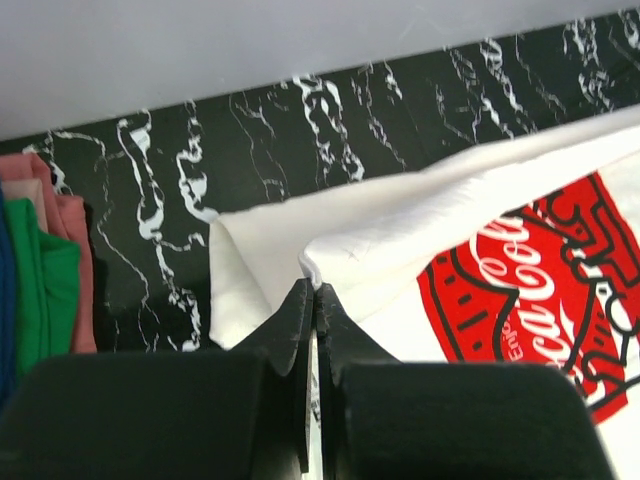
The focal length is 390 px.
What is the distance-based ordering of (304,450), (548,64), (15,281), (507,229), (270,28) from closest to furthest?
(304,450)
(15,281)
(270,28)
(507,229)
(548,64)

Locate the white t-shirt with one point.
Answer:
(400, 230)

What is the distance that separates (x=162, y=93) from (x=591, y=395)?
18.02 inches

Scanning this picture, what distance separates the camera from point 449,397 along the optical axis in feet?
0.105

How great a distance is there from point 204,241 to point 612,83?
0.499 m

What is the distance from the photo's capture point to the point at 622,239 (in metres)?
0.401

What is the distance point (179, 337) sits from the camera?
0.290 m

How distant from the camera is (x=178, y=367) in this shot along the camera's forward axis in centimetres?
3.4

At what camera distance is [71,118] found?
303 millimetres

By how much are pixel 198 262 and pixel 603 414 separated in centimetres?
38.0

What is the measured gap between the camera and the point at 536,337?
1.155 ft

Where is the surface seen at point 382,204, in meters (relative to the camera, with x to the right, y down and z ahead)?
(0.054, -0.035, 0.348)

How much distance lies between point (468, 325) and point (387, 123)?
20.2 cm

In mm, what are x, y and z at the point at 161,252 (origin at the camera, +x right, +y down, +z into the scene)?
(-124, 7, 302)

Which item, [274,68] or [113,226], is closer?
[113,226]

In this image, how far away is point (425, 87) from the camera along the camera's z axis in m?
0.397

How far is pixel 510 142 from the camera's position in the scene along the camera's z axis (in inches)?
15.30

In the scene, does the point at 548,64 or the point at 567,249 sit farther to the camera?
the point at 548,64
